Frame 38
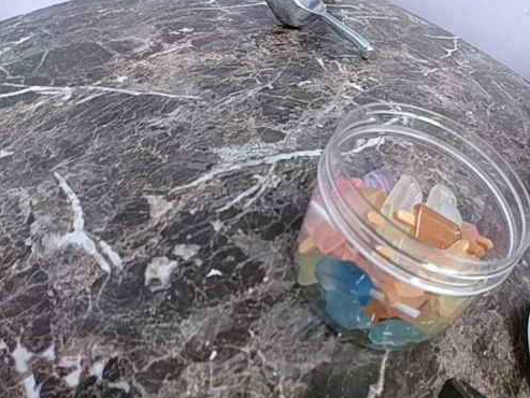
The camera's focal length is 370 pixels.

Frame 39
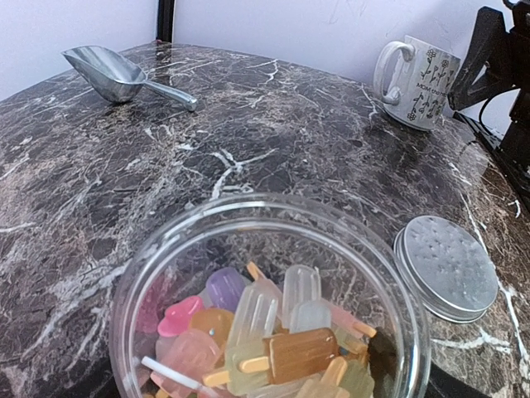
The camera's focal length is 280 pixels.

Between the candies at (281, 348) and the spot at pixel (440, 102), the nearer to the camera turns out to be the candies at (281, 348).
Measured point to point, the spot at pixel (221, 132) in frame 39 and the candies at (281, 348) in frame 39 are 0.211 m apart.
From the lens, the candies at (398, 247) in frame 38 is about 0.100 m away.
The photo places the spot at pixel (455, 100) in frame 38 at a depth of 0.320 m.
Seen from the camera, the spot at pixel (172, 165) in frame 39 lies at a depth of 0.204 m.
